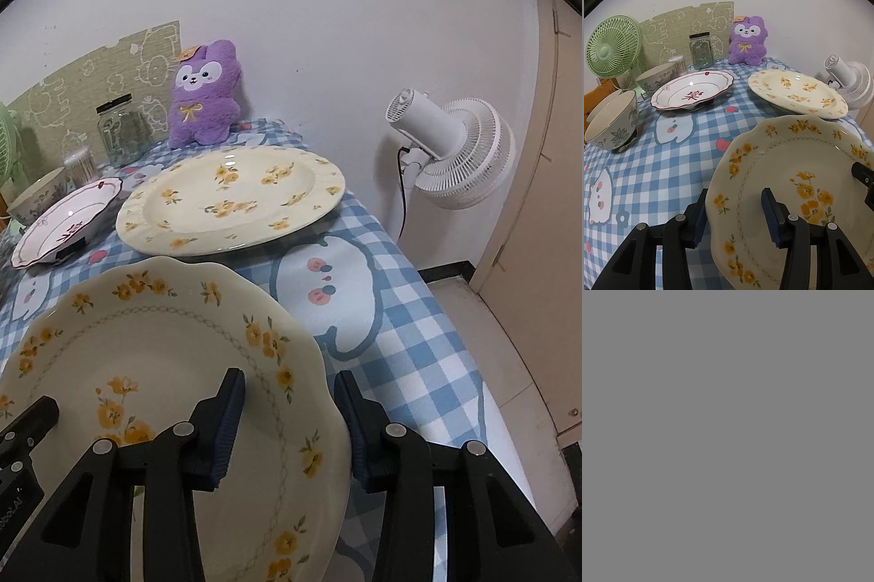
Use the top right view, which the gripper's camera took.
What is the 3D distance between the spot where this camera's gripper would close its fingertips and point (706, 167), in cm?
5.0

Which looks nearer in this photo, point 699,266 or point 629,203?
point 699,266

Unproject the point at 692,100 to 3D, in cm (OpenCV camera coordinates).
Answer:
(-7.5, -9.1, 26.4)

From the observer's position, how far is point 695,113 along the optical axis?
0.773 ft

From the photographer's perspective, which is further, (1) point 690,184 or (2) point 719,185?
(1) point 690,184

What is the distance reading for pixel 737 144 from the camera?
5.23 inches

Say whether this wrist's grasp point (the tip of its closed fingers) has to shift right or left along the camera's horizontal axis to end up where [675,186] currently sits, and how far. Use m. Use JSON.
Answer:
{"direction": "left", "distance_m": 0.068}

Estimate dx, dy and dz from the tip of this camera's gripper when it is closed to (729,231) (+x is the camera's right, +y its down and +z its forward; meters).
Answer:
(-0.006, 0.019, -0.039)

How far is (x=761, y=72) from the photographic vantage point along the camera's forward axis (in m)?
0.273

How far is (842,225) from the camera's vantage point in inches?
3.38

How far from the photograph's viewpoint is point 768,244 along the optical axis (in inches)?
3.48

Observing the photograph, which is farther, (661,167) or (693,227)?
(661,167)

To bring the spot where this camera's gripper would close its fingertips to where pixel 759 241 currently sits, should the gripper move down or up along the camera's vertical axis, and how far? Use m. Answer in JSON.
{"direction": "down", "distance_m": 0.034}

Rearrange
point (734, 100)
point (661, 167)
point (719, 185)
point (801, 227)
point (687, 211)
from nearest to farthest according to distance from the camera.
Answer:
1. point (801, 227)
2. point (687, 211)
3. point (719, 185)
4. point (661, 167)
5. point (734, 100)

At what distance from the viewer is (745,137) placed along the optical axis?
138mm

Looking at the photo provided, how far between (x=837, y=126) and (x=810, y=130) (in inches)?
1.65

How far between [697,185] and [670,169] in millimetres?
46

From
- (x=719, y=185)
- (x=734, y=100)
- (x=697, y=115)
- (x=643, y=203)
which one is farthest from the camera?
(x=734, y=100)

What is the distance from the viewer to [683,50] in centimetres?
44.2

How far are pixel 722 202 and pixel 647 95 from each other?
387 millimetres

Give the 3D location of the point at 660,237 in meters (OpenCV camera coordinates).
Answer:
(-0.042, 0.053, 0.060)

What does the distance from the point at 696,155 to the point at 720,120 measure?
71mm

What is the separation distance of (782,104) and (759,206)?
138 mm

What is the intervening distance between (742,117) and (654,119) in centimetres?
17.6

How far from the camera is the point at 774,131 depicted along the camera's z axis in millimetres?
150

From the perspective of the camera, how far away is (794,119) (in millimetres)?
154

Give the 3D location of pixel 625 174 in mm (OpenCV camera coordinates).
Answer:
(-161, 40, 164)
